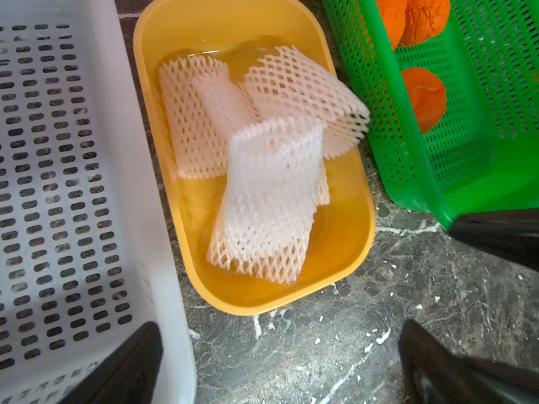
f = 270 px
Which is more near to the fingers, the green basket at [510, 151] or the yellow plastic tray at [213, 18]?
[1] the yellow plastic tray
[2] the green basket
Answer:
[1]
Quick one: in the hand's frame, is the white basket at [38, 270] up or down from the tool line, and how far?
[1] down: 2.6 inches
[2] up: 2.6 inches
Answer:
[1]
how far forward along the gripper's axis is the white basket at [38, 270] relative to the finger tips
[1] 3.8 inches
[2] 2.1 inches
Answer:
[1]
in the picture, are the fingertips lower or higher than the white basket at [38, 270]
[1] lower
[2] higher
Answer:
[1]
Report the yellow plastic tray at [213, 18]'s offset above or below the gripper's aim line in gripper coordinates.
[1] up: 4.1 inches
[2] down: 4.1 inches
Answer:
[1]
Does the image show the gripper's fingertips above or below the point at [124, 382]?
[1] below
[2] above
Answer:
[2]
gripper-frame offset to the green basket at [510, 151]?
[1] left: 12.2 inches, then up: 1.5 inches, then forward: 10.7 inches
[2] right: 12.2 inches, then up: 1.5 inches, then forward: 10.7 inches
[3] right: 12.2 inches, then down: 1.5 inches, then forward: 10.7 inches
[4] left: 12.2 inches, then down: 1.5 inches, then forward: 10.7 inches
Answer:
[3]
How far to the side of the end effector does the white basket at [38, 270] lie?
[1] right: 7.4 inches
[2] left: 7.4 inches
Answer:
[2]
